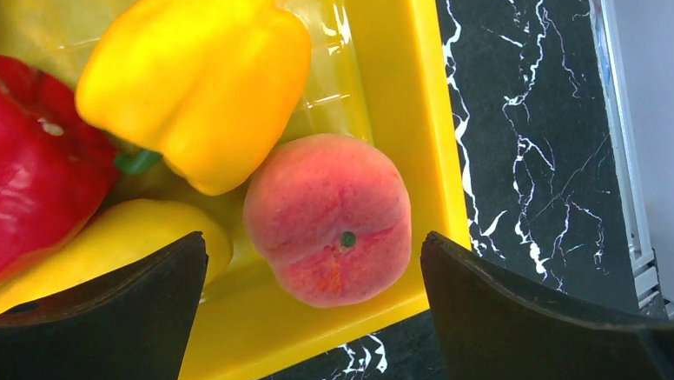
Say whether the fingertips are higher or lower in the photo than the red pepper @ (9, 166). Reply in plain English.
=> The fingertips are lower in the photo.
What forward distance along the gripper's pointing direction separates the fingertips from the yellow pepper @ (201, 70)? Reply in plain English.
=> The forward offset of the yellow pepper @ (201, 70) from the gripper's fingertips along the tool axis is 1.1 inches.
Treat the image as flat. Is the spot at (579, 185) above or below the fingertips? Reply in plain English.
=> The spot at (579, 185) appears above the fingertips in the image.
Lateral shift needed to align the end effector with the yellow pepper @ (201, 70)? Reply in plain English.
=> The lateral offset of the yellow pepper @ (201, 70) from the gripper fingertips is 1.4 inches to the left.
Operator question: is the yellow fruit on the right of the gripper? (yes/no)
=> no
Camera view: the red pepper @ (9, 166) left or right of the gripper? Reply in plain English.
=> Relative to my fingers, the red pepper @ (9, 166) is on my left.
